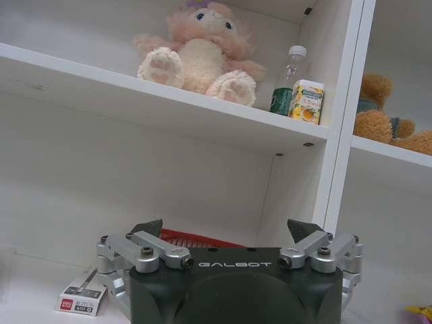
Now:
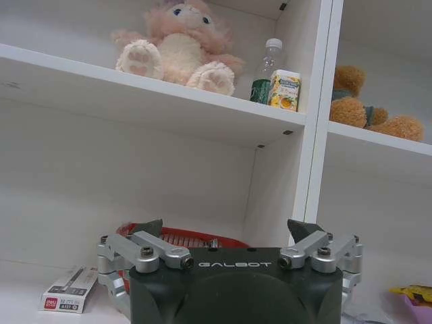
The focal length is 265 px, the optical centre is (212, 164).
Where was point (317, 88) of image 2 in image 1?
[342, 100]
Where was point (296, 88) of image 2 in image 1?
[319, 99]
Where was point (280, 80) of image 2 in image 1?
[303, 91]
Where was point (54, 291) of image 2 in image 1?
[70, 292]
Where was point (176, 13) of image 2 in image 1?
[199, 18]
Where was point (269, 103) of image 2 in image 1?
[290, 114]
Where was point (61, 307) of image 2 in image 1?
[76, 308]
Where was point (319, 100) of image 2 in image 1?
[343, 114]
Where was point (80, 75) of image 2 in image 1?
[102, 82]
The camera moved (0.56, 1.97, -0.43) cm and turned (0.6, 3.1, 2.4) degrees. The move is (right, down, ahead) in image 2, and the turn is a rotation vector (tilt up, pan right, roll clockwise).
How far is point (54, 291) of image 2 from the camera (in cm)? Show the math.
In image 1: (70, 292)
Lens distortion: small
Corrected for the turn = (70, 292) rotated by (-0.6, -3.1, -2.4) degrees = (56, 306)
Parallax in y = 306 - 291 = 15 px
Pixels from centre = 306 - 164 = 142 px
Depth = (focal length * move down - pixels from centre * move ahead) / parallax = (265 * 1.97 - 142 * (-0.43)) / 15 = (522.05 - (-61.06)) / 15 = 583.11 / 15 = 38.9 cm
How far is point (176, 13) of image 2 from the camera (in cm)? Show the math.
In image 1: (199, 18)
Lens distortion: small
Corrected for the turn = (199, 18) rotated by (-0.6, -3.1, -2.4) degrees = (179, 22)
Parallax in y = 22 - 13 = 9 px, too small to triangulate
Estimated depth: about 51.5 cm
